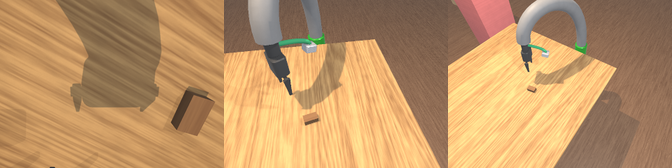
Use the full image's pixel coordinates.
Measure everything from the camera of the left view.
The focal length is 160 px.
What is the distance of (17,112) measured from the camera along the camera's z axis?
0.204 m

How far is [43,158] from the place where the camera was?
0.223 metres

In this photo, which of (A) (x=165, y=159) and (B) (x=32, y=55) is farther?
(A) (x=165, y=159)

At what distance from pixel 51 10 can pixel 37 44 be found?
4.0 centimetres

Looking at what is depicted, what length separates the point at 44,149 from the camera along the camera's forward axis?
0.219 m

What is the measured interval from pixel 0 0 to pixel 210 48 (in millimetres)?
240

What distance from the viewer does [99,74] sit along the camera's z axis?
0.193m

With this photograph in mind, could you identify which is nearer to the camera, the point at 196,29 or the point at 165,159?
the point at 196,29

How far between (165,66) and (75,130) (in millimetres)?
142

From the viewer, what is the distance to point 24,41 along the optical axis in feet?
0.595

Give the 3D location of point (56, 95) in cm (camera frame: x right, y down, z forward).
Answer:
(-6.9, 1.5, 19.9)

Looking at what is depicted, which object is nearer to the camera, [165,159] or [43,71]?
[43,71]

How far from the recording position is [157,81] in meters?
0.197

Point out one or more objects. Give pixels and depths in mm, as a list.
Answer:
- block (192, 113): 188 mm

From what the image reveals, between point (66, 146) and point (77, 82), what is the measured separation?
9.2cm

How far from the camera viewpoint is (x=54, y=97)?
199mm

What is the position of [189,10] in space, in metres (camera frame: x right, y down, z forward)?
(0.085, -0.081, 0.176)

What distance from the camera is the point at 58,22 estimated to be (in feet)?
0.580
